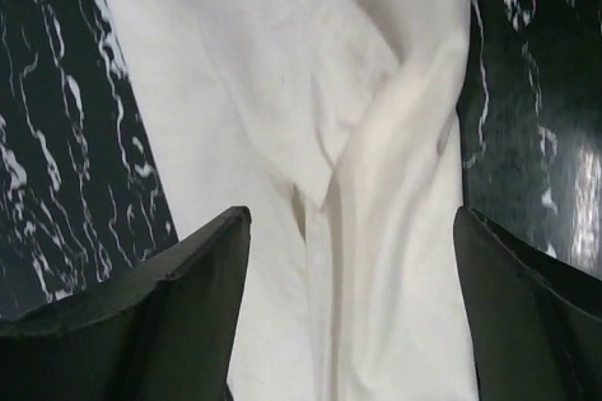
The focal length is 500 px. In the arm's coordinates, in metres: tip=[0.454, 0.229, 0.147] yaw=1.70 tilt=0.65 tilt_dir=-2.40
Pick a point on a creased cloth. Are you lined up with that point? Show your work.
Creased cloth: pixel (288, 8)
Spot straight below the gripper: (446, 117)
Gap right in the picture ≈ -0.081 m
Gap up in the picture ≈ 0.052 m
Picture right, in the arm's axes = (cos(yaw), sin(yaw)) = (cos(1.70), sin(1.70)) = (-0.129, 0.992)
Picture up, in the arm's axes = (-sin(yaw), cos(yaw)) = (-0.992, -0.129)
Move = gap right × picture right + gap up × picture up = -0.081 × (-0.129, 0.992) + 0.052 × (-0.992, -0.129) = (-0.041, -0.087) m
New position = tip + move = (0.454, 0.229) + (-0.041, -0.087) = (0.413, 0.142) m
Length of the move = √((-0.041)² + (-0.087)²) = 0.096 m
Lined up (within 0.02 m)? 0.096 ≥ 0.02, so no
